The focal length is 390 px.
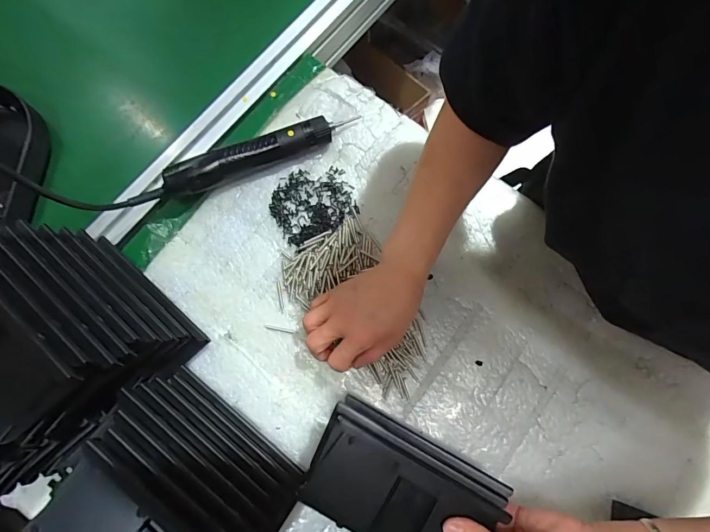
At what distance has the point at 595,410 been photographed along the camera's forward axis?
0.416 meters

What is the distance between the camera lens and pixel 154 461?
0.987ft

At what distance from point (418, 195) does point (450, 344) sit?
0.573 feet

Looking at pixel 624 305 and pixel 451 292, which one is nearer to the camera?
pixel 624 305

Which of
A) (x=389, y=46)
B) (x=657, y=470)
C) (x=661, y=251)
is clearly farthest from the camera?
(x=389, y=46)

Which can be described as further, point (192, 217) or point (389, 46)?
point (389, 46)

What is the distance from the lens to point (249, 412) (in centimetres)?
41.5

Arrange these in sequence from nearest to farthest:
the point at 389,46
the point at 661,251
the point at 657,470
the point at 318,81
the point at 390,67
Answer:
1. the point at 661,251
2. the point at 657,470
3. the point at 318,81
4. the point at 390,67
5. the point at 389,46

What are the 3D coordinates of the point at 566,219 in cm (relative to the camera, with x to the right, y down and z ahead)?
(19.3, -4.3, 35.6)

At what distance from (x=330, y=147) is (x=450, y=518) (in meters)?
0.403

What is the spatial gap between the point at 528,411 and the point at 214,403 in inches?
12.86

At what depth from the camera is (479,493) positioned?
1.109ft

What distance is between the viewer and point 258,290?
441 mm

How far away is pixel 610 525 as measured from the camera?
310mm

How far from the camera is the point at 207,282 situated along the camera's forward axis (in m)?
0.442

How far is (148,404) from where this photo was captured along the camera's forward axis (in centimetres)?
34.0

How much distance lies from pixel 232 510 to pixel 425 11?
1477mm

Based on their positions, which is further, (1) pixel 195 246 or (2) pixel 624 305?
(1) pixel 195 246

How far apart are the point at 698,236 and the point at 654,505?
0.276 metres

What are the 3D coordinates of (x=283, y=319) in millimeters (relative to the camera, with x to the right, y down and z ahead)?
(-80, 60, 434)

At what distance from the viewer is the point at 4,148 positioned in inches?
19.29

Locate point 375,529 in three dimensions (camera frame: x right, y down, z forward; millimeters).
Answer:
(17, 218, 324)

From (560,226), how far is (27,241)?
19.20 inches
